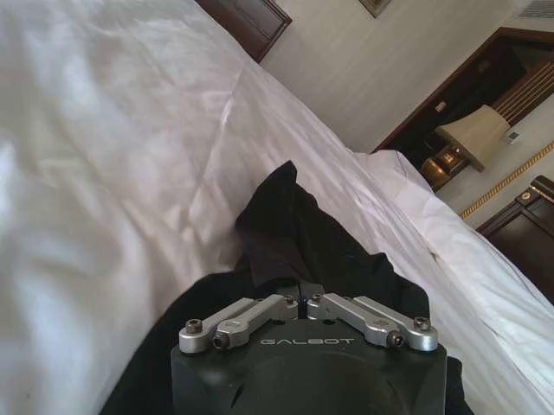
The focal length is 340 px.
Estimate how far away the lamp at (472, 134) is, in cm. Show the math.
Physical size ≈ 33.6 cm
Edge pixels: (459, 149), (494, 110)
Size in pixels = √((494 - 459)² + (149 - 110)²) = 52 px
Distance from the camera = focal length × physical size / size in pixels = 340 × 33.6 / 52 = 219.7 cm
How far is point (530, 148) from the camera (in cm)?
220.4
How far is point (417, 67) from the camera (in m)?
3.287
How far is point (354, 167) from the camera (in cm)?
108.1
